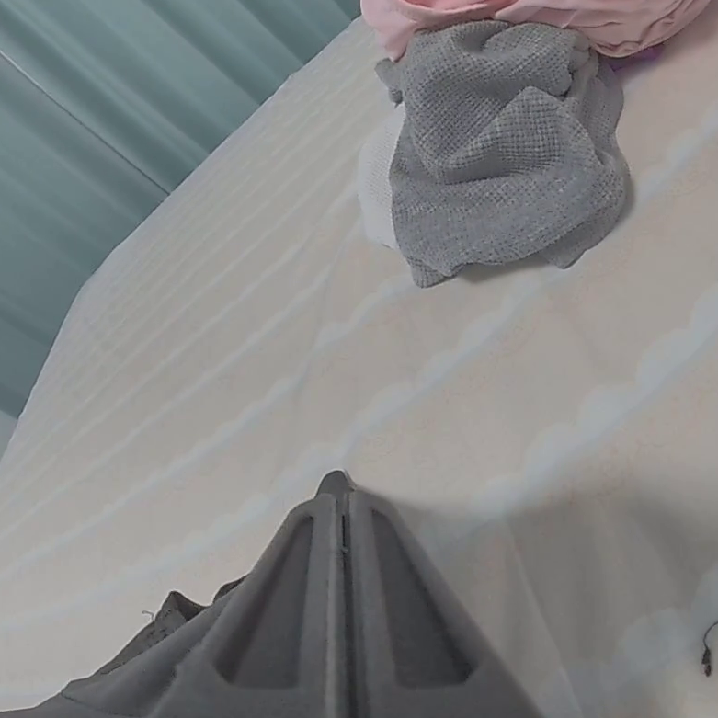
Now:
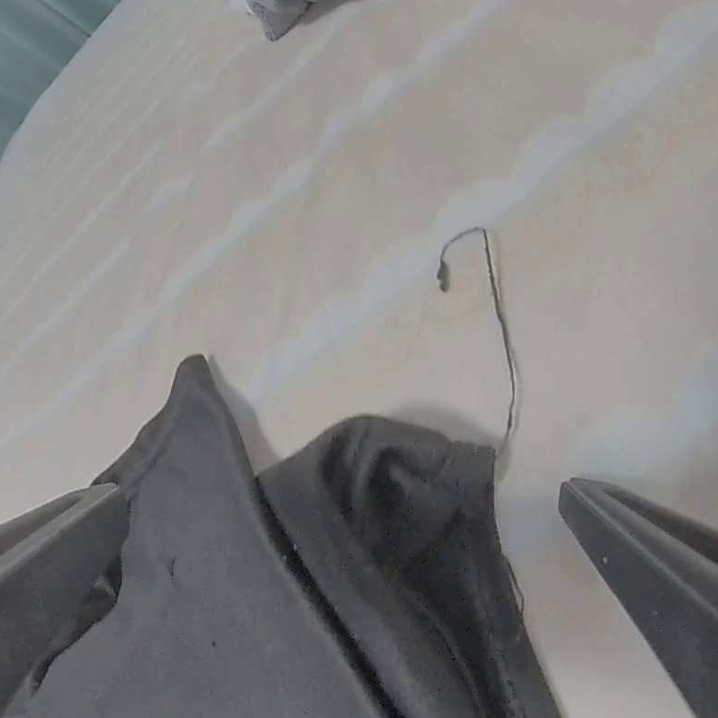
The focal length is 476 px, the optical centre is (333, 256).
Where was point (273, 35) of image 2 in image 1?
[424, 282]
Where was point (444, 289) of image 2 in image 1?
[707, 672]
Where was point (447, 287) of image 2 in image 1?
[710, 670]
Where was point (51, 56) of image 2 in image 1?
[129, 207]
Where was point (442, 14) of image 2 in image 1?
[655, 316]
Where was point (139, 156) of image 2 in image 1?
[264, 392]
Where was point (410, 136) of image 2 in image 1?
[649, 484]
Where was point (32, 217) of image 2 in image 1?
[120, 408]
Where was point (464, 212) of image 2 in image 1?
out of view
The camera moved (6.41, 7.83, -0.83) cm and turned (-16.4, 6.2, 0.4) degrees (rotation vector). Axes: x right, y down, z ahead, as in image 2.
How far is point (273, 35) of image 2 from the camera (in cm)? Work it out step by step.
In image 1: (424, 282)
Lens distortion: too large to triangulate
Depth ≈ 28.4 cm
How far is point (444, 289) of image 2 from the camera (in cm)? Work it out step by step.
In image 1: (707, 672)
Lens distortion: too large to triangulate
Depth ≈ 13.5 cm
